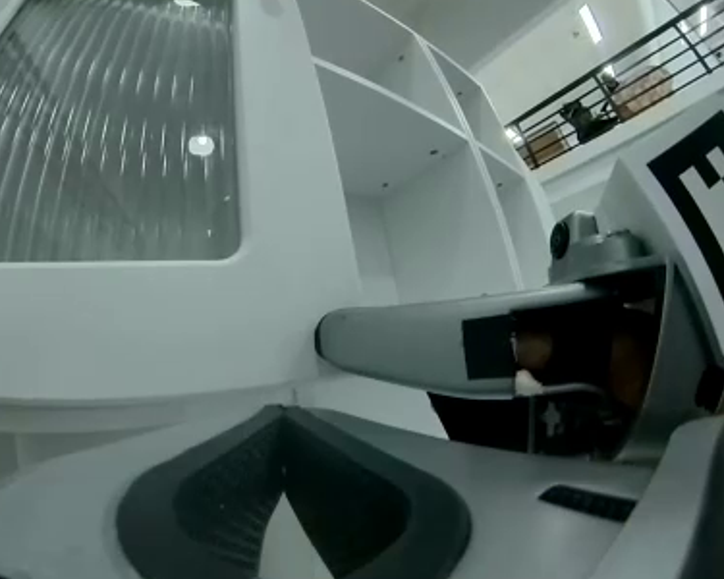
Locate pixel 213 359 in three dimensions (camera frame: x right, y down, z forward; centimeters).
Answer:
(-6.5, 3.3, 11.8)

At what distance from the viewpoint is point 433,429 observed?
0.616 m

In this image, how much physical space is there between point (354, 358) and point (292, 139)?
0.124 m

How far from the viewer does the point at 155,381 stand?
4.06 inches

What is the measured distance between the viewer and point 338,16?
459mm

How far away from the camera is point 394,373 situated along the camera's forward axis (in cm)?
11.3

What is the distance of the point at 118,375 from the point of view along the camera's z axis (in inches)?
3.74

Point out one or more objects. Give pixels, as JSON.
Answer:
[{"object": "door panel", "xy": [78, 180]}]

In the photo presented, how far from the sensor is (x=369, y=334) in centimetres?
12.0

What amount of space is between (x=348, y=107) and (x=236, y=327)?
0.357 meters

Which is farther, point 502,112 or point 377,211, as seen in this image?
point 502,112

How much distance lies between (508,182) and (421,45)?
1.253 ft

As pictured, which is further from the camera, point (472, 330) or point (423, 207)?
point (423, 207)

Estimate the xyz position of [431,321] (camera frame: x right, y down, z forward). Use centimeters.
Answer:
(2.4, 1.1, 10.5)

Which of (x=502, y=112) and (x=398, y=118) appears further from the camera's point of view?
(x=502, y=112)

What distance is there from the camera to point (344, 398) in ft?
1.555

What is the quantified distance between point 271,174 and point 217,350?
0.095 metres

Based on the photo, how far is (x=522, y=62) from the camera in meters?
3.599
